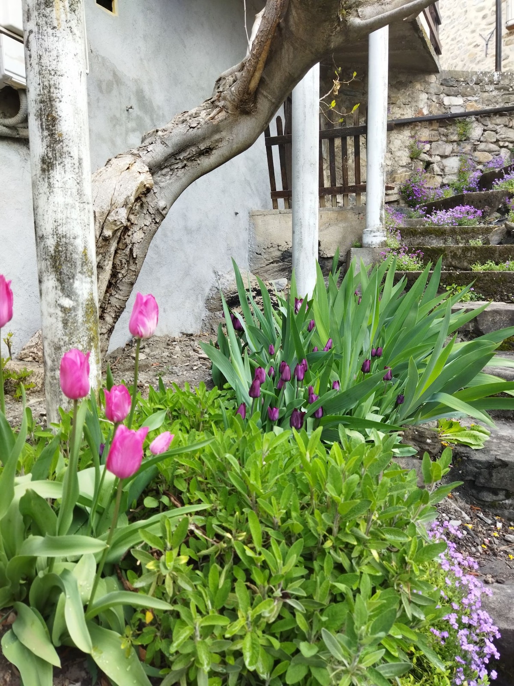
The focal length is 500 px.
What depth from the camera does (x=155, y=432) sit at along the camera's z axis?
4.45 feet

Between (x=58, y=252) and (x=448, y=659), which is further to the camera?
(x=58, y=252)

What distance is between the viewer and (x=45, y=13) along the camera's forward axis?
154 cm

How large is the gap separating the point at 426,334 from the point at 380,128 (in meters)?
3.64

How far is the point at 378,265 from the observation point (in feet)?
14.3

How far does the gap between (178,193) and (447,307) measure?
142 centimetres

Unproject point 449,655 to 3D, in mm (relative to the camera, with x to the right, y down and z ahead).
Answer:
(456, 739, 1179)

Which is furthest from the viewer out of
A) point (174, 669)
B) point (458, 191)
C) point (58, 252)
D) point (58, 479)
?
point (458, 191)

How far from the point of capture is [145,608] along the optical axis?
972 mm

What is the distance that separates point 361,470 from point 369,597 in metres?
0.28

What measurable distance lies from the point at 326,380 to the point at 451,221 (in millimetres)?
4529

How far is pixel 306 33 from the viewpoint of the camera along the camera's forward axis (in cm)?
200

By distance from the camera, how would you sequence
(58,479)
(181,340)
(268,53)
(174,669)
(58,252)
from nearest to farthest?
(174,669), (58,479), (58,252), (268,53), (181,340)

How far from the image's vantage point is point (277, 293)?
2543 millimetres

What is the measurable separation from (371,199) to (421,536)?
167 inches

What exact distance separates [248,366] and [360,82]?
7.30 meters

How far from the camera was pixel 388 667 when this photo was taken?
35.2 inches

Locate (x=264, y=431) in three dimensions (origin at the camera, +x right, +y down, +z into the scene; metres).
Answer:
(0.02, 0.30, 1.69)

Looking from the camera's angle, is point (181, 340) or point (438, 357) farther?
point (181, 340)

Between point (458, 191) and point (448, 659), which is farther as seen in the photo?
point (458, 191)

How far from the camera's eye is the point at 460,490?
2.16 m

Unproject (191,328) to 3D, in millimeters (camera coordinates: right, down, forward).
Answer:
(-595, -131, 4539)

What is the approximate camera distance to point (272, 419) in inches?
61.5
